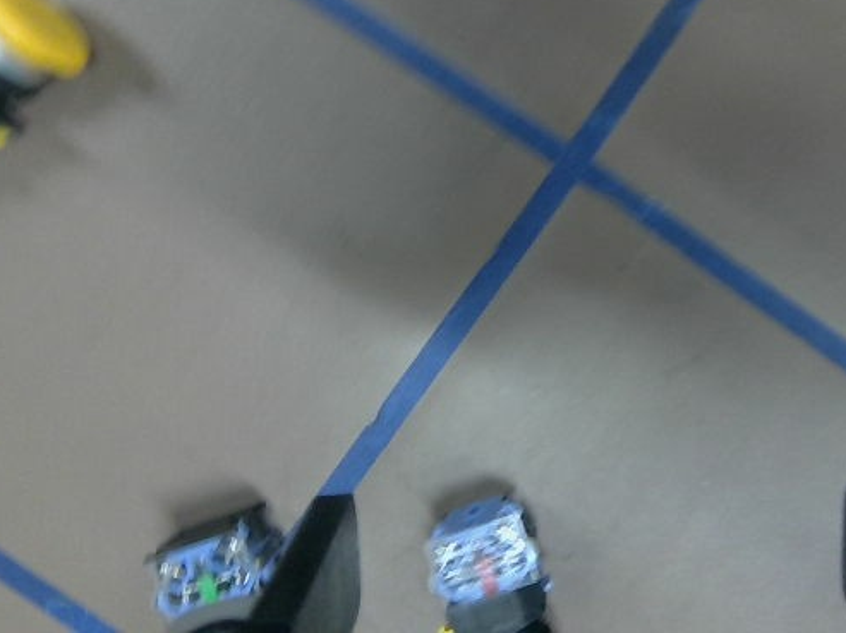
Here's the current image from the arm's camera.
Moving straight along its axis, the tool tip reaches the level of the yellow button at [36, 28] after 108 millimetres.
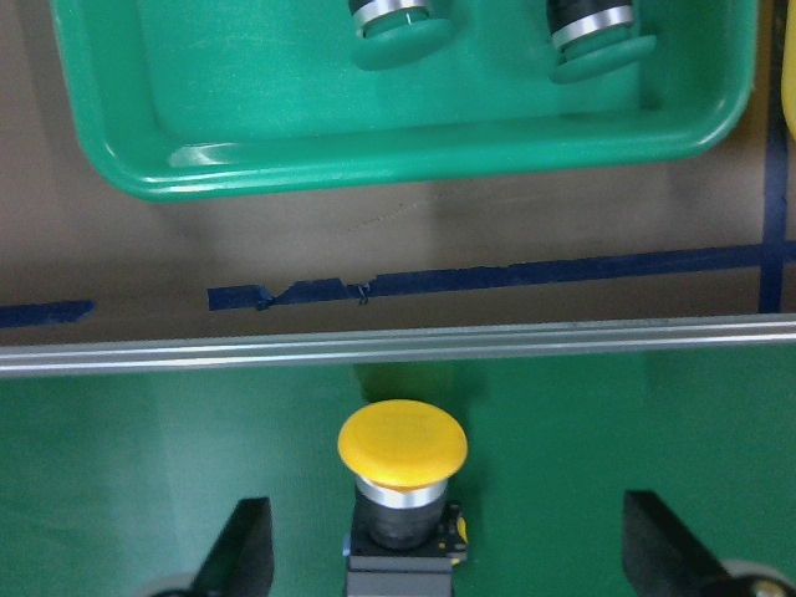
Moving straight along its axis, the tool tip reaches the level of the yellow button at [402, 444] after 28 millimetres.
